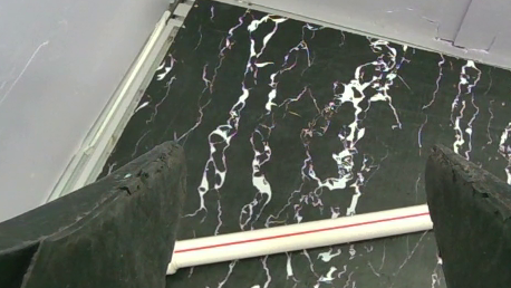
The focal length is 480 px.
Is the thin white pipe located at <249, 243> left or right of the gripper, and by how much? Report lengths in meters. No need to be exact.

left 0.06 meters

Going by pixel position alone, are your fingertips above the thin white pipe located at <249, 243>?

yes

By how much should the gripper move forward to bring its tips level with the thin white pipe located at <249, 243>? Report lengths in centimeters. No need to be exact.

roughly 11 centimeters

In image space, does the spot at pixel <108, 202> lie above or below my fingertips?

below

